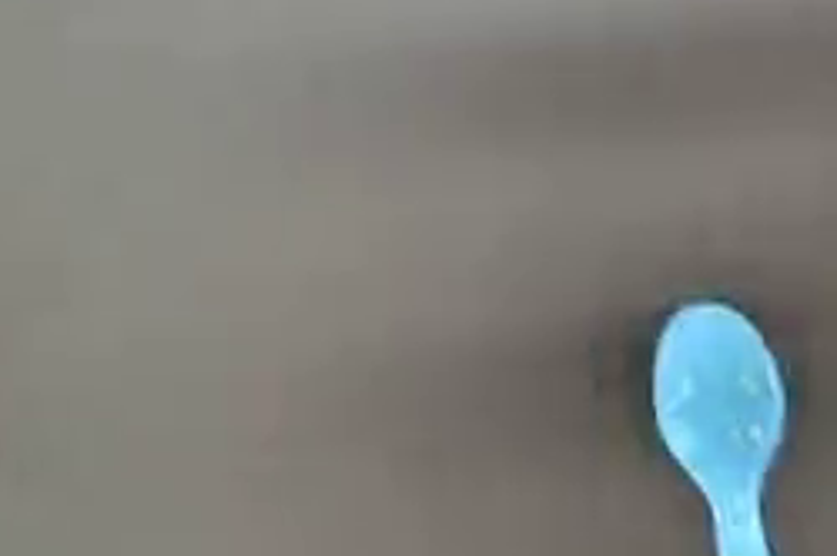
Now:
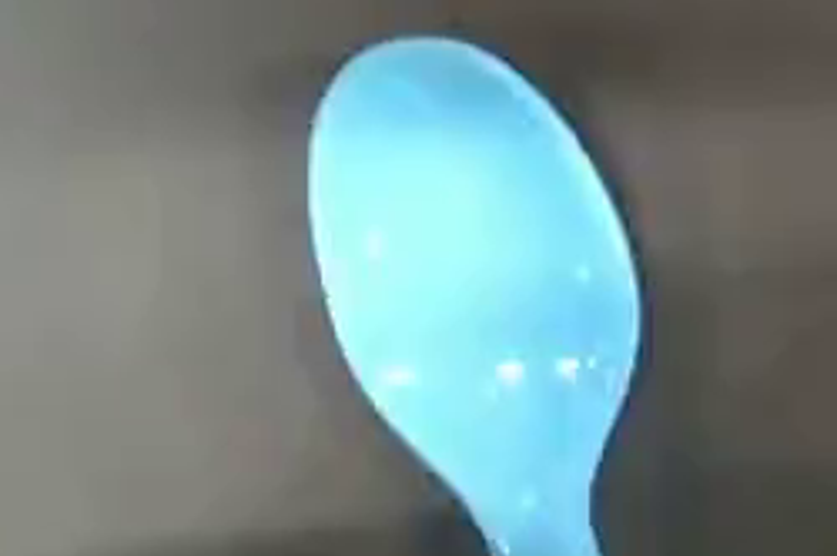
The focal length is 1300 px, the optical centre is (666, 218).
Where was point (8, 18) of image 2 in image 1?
[539, 292]
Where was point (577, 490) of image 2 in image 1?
[750, 485]
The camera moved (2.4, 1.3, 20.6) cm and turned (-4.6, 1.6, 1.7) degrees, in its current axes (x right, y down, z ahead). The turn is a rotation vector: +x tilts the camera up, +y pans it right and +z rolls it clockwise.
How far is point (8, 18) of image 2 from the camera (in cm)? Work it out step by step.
Same point in image 1: (539, 292)
Lens distortion: small
Without the rotation = (539, 292) rotated by (4.6, -1.6, -1.7) degrees = (503, 192)
Disparity in x = 503 − 8 = 495 px
Pixels from centre = 503 − 666 = -163 px
Depth = (focal length × move right − pixels from centre × move ahead) ÷ disparity = (1300 × 2.4 − (-163) × 20.6) ÷ 495 = (3120 − (-3357.8)) ÷ 495 = 6477.8 ÷ 495 = 13.1 cm
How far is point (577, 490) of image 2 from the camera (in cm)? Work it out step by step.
Same point in image 1: (750, 485)
Lens distortion: small
Without the rotation = (750, 485) rotated by (4.6, -1.6, -1.7) degrees = (719, 375)
Disparity in x = 719 − 577 = 142 px
Pixels from centre = 719 − 666 = 53 px
Depth = (focal length × move right − pixels from centre × move ahead) ÷ disparity = (1300 × 2.4 − 53 × 20.6) ÷ 142 = (3120 − 1091.8) ÷ 142 = 2028.2 ÷ 142 = 14.3 cm
